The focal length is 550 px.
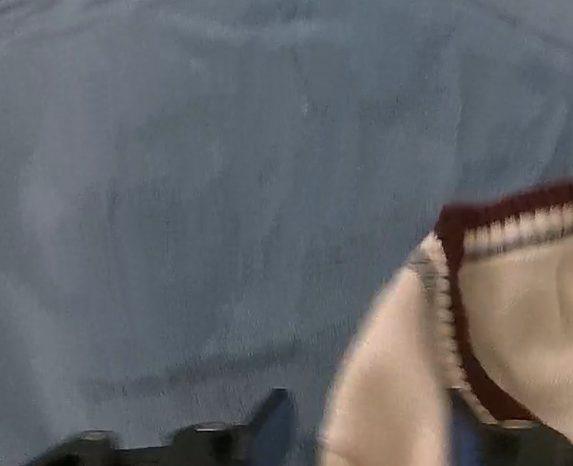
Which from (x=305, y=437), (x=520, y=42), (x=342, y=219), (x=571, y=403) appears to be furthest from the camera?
(x=520, y=42)

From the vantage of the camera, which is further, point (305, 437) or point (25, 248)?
point (25, 248)

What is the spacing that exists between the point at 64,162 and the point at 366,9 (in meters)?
0.16

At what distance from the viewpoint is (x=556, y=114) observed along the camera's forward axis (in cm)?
20.0

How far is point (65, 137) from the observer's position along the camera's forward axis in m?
0.24

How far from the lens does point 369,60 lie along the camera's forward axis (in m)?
0.23

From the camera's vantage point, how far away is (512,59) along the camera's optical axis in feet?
0.72

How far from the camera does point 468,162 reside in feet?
0.65

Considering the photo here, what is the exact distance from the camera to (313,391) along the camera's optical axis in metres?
0.17

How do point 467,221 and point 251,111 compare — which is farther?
point 251,111

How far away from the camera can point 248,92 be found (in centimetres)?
23.6

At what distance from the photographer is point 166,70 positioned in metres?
0.26

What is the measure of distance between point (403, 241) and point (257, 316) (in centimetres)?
5.7

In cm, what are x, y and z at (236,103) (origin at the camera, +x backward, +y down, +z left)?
(-23.3, -5.7, 2.3)

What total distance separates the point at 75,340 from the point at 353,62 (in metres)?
0.17

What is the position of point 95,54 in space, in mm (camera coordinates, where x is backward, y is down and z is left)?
(-276, -99, 108)

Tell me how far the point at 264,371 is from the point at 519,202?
0.10 m

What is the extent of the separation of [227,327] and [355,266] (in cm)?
4.9

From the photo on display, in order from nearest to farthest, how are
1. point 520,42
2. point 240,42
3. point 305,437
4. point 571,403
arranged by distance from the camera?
point 571,403
point 305,437
point 520,42
point 240,42

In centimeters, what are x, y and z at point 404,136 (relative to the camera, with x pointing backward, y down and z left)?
(-20.8, -3.9, -4.6)

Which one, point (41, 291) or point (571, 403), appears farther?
point (41, 291)

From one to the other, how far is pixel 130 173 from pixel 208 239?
2.02 inches

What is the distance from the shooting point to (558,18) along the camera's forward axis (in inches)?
8.96
